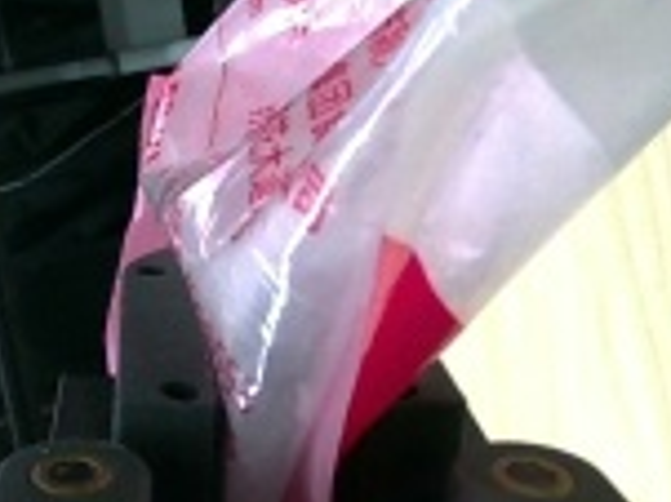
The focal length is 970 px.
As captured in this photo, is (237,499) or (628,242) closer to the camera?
(237,499)

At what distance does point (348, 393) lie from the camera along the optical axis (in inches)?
3.26

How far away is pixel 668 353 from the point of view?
326 mm

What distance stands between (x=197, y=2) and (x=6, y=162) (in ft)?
1.559

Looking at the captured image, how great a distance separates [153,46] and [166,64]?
0.145ft

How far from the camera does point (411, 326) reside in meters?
0.082

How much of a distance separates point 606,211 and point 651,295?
3.2 centimetres

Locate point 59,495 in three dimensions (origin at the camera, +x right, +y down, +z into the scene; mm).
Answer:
(-21, 18, 69)

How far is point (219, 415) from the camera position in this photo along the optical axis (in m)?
0.083

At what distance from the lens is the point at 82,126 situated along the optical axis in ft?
6.141

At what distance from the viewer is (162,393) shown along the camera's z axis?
84 mm

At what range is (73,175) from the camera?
192.4 cm

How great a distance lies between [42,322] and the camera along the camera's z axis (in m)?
1.749

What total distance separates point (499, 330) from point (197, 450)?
334 millimetres

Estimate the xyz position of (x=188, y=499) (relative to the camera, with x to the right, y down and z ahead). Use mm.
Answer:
(-12, 21, 79)
